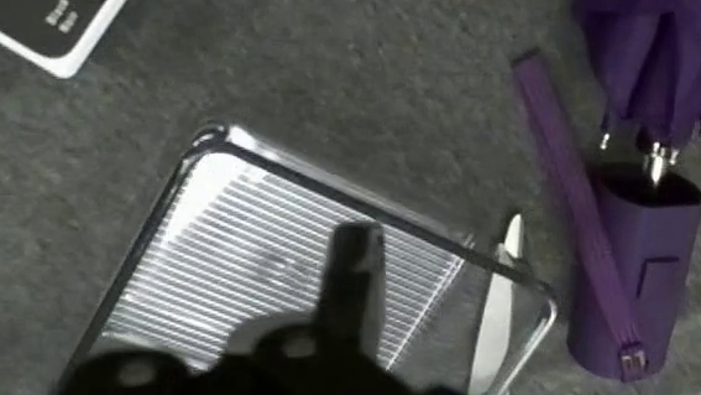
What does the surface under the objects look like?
It is a dark grey, mottled surface.
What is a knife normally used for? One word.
Cutting
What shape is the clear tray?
It is rectangular with rounded corners.
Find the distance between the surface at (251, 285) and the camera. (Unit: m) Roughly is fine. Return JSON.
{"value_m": 0.33}
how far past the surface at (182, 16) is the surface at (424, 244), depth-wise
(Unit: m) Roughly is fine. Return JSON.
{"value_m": 0.05}
